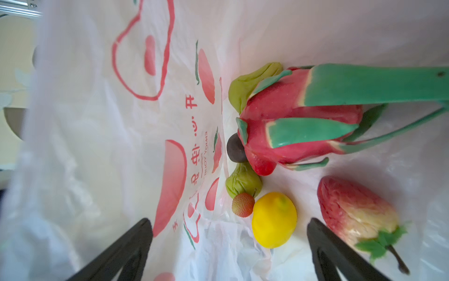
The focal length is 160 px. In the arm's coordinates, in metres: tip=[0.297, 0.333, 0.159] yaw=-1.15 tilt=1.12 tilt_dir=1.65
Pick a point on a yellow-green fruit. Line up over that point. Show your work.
Yellow-green fruit: at (275, 217)
Going straight down, the gripper lands at: (342, 183)
Error right in the picture ≈ -0.078 m
Error up in the picture ≈ -0.080 m
Picture right, in the arm's axes = (cos(yaw), sin(yaw)) = (cos(-1.15), sin(-1.15)) = (0.408, -0.913)
Picture up, in the arm's axes = (-sin(yaw), cos(yaw)) = (0.913, 0.408)
Move = error right · picture right + error up · picture up = -0.078 · (0.408, -0.913) + (-0.080) · (0.913, 0.408) = (-0.105, 0.039) m
Target = tip + move = (0.297, 0.333) + (-0.105, 0.039) = (0.192, 0.372) m
Distance to move = √((-0.105)² + 0.039²) = 0.112 m
Lined up before the move (within 0.02 m)? 0.112 ≥ 0.02, so no
